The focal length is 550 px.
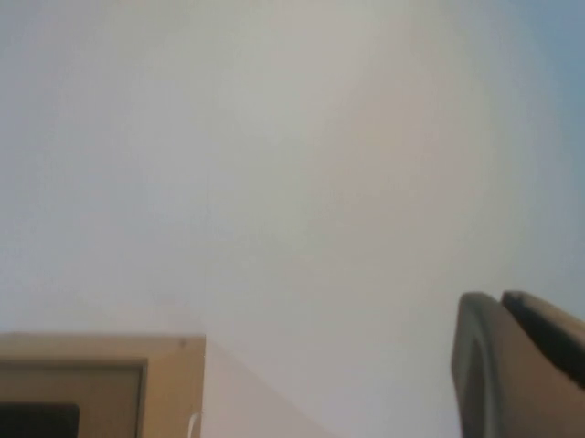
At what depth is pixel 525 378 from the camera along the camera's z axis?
0.079 meters

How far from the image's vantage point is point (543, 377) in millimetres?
80

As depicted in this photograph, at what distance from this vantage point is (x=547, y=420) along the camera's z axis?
0.222ft

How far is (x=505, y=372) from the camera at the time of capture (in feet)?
0.265

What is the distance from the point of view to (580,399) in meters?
0.074

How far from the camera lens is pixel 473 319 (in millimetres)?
104

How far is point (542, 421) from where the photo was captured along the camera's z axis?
0.221ft

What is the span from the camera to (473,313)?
105mm

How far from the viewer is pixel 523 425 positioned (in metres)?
0.066
